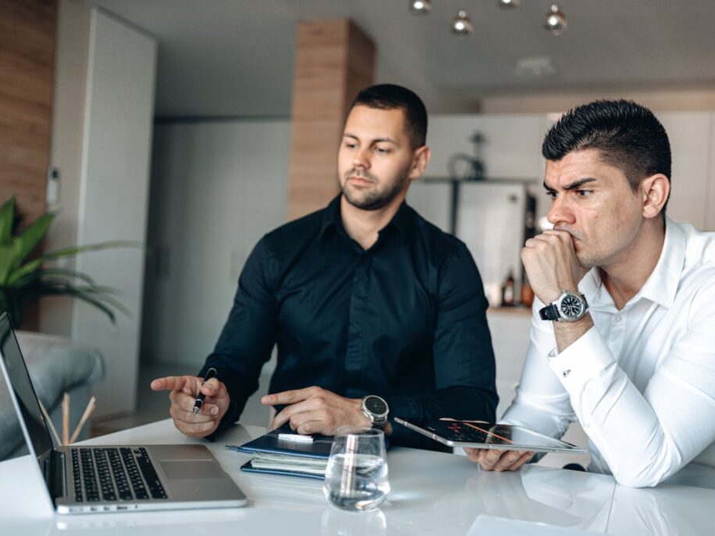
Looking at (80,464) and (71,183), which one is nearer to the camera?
(80,464)

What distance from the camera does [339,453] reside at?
94cm

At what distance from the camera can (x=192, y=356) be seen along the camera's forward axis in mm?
7629

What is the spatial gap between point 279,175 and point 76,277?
3.34 metres

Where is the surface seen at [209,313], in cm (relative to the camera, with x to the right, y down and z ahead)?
(-152, 47, 752)

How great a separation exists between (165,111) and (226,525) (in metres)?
7.12

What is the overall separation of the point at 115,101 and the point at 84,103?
0.26 m

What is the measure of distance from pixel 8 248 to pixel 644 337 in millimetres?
3193

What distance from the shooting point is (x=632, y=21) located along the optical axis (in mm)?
4395

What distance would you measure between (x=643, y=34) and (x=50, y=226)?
3.88 metres

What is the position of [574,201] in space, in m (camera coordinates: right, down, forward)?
(0.43, -0.13, 1.45)

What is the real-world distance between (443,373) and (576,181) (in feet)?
1.82

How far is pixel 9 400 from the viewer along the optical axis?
2.73 meters

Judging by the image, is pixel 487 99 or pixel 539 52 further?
pixel 487 99

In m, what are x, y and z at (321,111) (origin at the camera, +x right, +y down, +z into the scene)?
(-0.23, -0.98, 4.56)

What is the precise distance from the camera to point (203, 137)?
7644mm

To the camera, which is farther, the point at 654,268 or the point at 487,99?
the point at 487,99

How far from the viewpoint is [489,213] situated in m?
5.38

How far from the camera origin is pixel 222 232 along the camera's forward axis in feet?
24.6

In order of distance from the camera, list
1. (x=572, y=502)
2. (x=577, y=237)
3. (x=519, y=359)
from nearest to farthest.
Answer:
(x=572, y=502) → (x=577, y=237) → (x=519, y=359)

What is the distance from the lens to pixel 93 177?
463 cm

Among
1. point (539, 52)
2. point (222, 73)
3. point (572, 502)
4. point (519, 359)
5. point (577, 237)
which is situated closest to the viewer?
point (572, 502)

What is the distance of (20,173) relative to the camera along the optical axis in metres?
4.15
